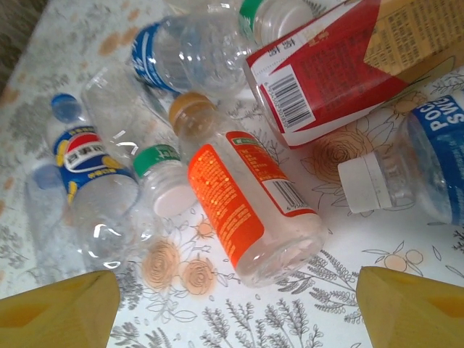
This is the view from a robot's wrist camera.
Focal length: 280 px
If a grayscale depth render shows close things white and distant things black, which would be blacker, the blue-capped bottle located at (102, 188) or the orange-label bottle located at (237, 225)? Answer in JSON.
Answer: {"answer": "the blue-capped bottle"}
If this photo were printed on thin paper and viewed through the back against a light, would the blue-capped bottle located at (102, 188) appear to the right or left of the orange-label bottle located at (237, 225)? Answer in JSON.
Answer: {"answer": "right"}
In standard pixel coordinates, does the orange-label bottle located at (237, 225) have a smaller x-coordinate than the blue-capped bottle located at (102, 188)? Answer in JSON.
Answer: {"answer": "no"}
